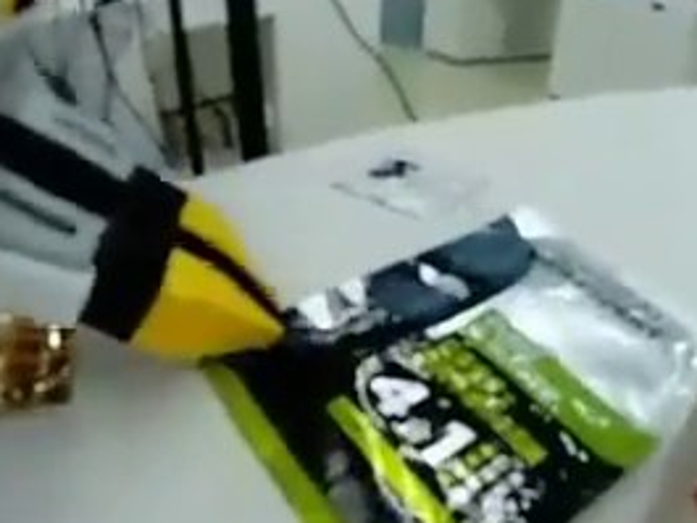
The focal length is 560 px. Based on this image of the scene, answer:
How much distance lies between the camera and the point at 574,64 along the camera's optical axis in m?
2.490

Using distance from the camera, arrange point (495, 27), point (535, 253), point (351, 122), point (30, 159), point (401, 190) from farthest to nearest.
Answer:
1. point (495, 27)
2. point (351, 122)
3. point (401, 190)
4. point (535, 253)
5. point (30, 159)

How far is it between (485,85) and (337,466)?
3.001 meters

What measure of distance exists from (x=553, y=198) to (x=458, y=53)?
318.8cm

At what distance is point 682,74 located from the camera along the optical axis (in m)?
1.981

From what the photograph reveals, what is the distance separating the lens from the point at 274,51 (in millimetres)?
1767

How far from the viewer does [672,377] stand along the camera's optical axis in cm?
16.8

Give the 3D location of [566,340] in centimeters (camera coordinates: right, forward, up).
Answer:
(7.7, 18.2, -2.7)

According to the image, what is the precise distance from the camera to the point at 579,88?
2.515 m

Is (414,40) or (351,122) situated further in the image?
(414,40)

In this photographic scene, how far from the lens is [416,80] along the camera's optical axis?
2.937 m

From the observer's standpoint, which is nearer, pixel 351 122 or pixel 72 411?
pixel 72 411

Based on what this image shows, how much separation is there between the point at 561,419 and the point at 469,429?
3.0cm

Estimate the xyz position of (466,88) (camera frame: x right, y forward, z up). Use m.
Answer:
(0.616, 2.834, 0.952)

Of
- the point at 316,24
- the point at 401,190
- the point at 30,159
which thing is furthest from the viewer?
the point at 316,24

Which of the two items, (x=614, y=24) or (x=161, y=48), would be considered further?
(x=614, y=24)

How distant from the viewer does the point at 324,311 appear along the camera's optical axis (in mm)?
196

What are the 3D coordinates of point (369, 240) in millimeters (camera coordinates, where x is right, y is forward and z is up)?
(9, 246, 9)

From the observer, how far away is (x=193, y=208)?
19.0 cm

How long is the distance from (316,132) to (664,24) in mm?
1582

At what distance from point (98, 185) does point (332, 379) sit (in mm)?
98

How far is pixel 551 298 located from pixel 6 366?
0.705 ft

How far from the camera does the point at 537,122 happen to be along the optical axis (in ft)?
1.226
